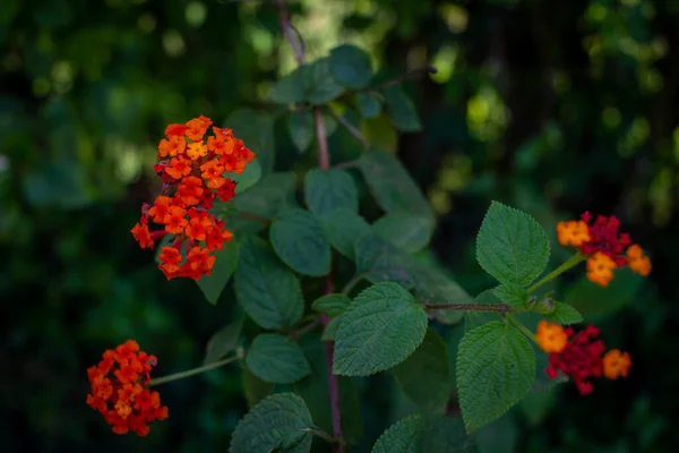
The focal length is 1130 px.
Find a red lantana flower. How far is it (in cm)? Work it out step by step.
Location: (126, 390)
Edges: (115, 348), (139, 435)
Size in pixels = √((139 - 115)² + (435 - 348)²) = 90 px
Physical size ≈ 3.1 cm
Distance = focal length × physical size / size in pixels = 1130 × 3.1 / 90 = 38.9 cm
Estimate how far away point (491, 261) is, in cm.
37.4
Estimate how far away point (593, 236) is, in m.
0.377
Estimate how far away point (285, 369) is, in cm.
40.3
